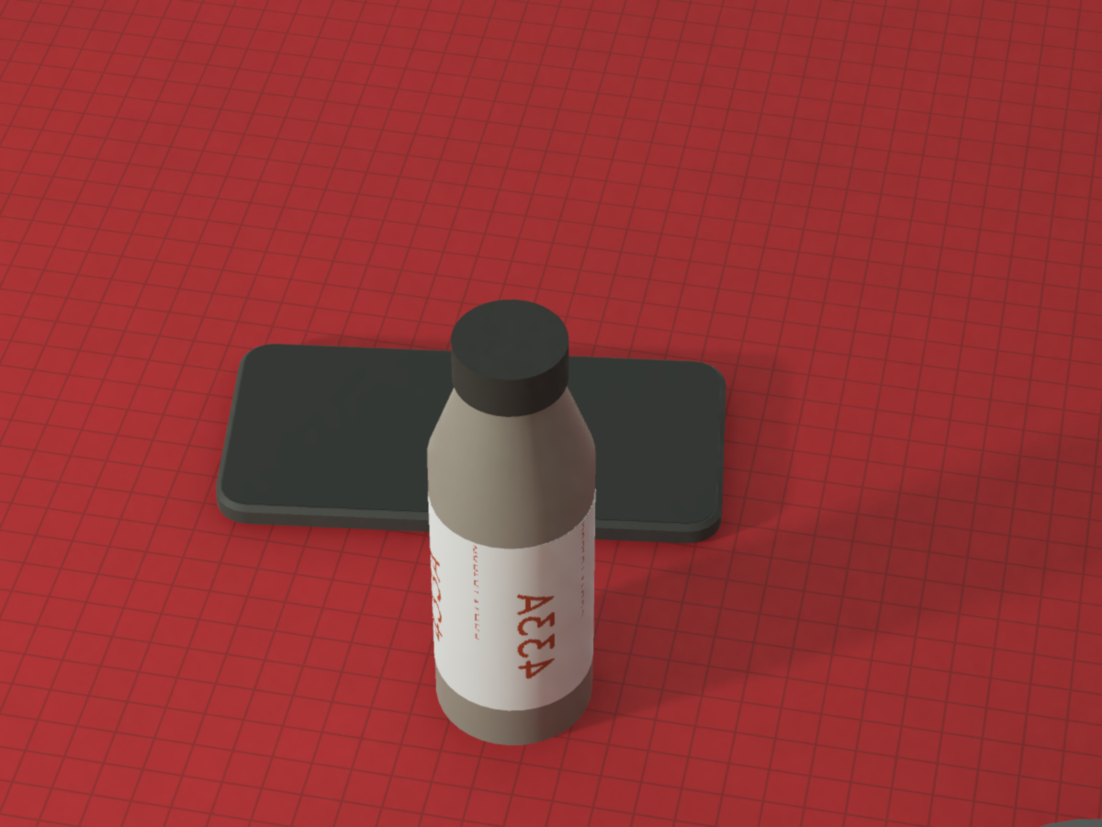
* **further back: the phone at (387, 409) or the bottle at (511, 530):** the phone
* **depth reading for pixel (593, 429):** 96.1 cm
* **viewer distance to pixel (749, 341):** 100.1 cm
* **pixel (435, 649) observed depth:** 88.1 cm
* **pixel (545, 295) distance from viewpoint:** 101.6 cm
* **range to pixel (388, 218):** 104.3 cm
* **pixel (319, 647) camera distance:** 91.0 cm
